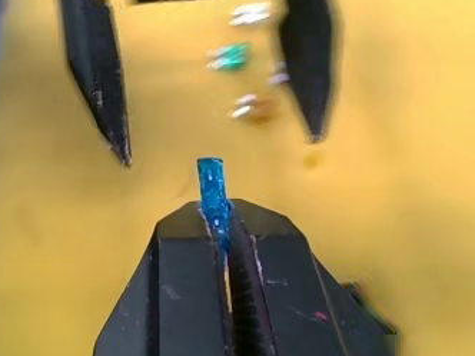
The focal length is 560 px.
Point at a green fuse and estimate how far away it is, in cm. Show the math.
Location: (231, 59)
Edges: (212, 57), (248, 57)
Span in the image = 248 - 212 = 36 px
Actual span ~ 2.1 cm
Distance = focal length * actual span / span in the image = 560 * 2.1 / 36 = 32.7 cm
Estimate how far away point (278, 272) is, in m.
0.071
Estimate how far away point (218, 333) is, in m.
0.063
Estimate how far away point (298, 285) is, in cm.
7.0
